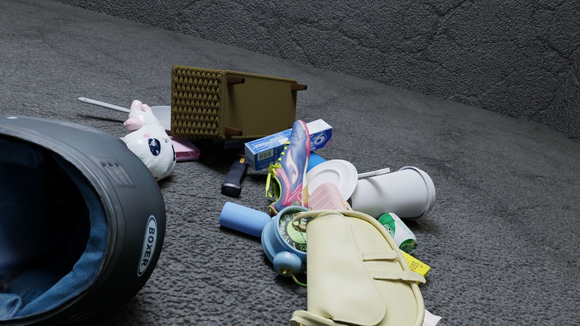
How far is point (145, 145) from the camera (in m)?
0.831
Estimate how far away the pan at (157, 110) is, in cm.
114.2
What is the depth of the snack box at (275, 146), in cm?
103.1
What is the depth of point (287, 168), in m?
0.868
